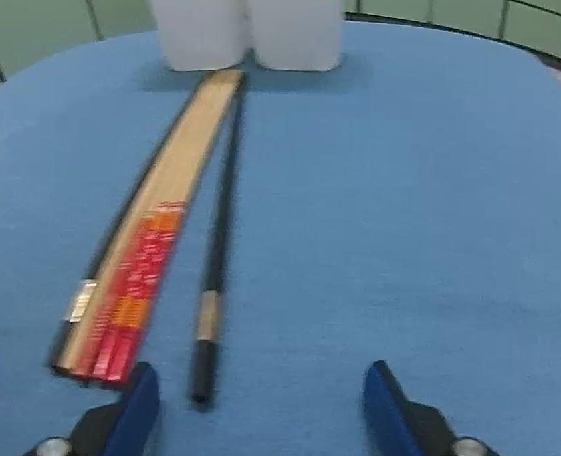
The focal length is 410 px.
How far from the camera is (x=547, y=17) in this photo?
1.425 m

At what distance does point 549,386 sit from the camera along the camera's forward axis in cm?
11.4

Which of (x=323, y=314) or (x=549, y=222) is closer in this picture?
(x=323, y=314)

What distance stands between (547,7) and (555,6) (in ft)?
0.133

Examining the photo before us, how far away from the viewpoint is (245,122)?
0.239m

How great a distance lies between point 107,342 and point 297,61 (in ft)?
0.760

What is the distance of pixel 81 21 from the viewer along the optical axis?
137.7 cm

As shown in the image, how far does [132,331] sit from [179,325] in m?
0.018

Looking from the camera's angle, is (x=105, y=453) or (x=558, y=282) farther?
(x=558, y=282)

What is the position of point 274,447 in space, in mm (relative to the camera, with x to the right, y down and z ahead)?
(-1, 66, 110)

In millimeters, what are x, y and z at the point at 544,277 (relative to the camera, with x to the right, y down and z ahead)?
(113, 18, 148)

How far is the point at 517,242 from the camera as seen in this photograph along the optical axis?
0.163m

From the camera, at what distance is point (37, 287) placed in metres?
0.160

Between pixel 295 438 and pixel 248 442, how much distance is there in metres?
0.014

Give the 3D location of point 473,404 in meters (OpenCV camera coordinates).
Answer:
(0.064, 0.056, 0.114)

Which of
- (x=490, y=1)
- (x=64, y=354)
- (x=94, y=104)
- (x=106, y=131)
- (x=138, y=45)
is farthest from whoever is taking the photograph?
(x=490, y=1)

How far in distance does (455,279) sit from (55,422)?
0.159 m

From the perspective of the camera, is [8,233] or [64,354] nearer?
[64,354]

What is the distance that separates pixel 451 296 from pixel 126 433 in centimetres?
12.2

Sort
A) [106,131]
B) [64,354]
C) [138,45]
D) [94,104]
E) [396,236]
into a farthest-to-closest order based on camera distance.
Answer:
1. [138,45]
2. [94,104]
3. [106,131]
4. [396,236]
5. [64,354]

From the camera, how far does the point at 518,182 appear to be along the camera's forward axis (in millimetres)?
191

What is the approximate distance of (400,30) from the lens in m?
0.357

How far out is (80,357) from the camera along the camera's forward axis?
0.425 ft
